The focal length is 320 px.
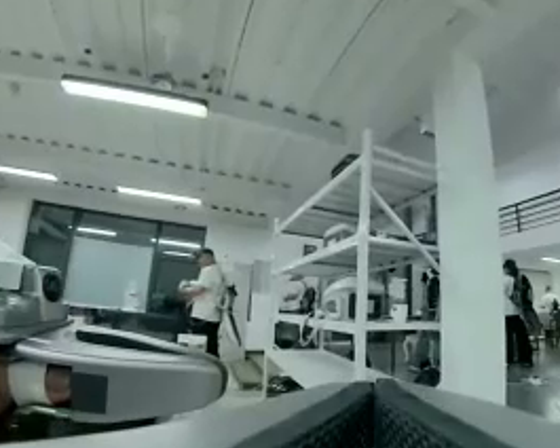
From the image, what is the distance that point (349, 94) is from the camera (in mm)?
2642

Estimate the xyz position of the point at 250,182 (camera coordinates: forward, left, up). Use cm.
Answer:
(493.6, 45.6, 61.9)

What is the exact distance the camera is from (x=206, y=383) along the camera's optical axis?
0.156 metres

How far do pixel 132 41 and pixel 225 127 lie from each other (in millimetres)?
1358

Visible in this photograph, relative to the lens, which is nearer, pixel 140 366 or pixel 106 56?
pixel 140 366

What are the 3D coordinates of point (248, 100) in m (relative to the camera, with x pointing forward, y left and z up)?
(2.973, 0.329, 1.152)

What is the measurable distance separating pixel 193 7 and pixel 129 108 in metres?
1.641

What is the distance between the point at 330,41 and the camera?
6.891 ft

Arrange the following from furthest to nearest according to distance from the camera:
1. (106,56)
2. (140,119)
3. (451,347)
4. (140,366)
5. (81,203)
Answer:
(81,203), (140,119), (106,56), (451,347), (140,366)

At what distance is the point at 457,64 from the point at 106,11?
2433 millimetres

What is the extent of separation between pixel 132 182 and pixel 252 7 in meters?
3.835

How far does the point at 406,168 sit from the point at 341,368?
162.4 centimetres

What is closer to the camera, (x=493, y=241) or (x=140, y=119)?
(x=493, y=241)

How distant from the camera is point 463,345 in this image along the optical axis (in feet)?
4.051

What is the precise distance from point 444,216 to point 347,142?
185.8 centimetres

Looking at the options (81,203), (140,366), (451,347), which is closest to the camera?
(140,366)

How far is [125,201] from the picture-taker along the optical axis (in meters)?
5.433

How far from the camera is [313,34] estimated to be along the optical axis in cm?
208.0

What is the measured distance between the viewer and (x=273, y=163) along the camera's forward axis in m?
4.224

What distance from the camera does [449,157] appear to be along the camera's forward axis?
1.532 metres

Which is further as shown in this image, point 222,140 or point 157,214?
point 157,214

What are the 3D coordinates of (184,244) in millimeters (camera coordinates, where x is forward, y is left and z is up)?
(5315, 1542, -319)

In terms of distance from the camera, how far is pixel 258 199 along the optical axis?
5228 mm
